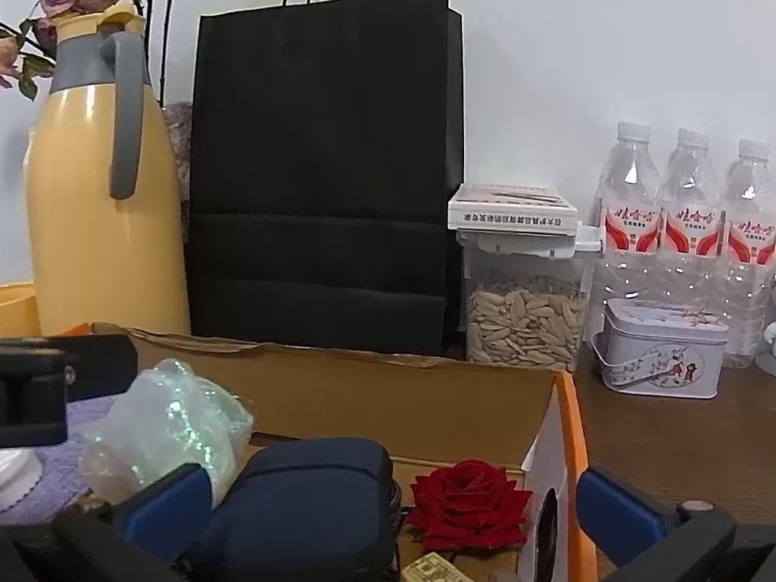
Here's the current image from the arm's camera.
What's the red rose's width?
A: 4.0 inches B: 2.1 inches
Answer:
B
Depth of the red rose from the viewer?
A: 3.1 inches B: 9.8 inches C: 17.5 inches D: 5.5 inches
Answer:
B
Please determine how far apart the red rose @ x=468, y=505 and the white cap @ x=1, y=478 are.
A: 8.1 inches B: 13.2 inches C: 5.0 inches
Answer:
A
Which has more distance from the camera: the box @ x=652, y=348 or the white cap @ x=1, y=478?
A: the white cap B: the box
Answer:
B
